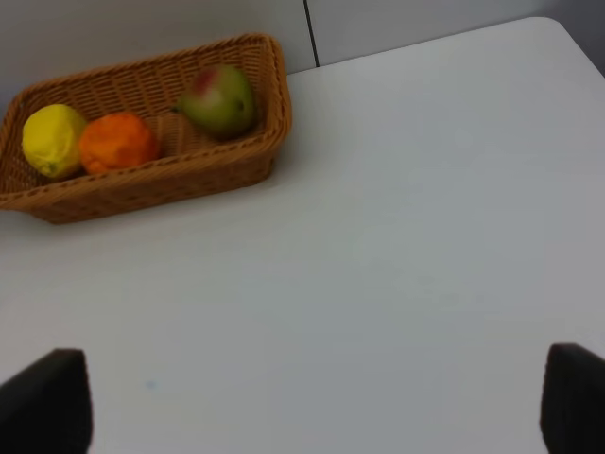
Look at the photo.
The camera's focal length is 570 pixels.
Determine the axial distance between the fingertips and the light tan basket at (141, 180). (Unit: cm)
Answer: 38.0
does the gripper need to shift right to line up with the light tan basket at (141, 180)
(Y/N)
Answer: N
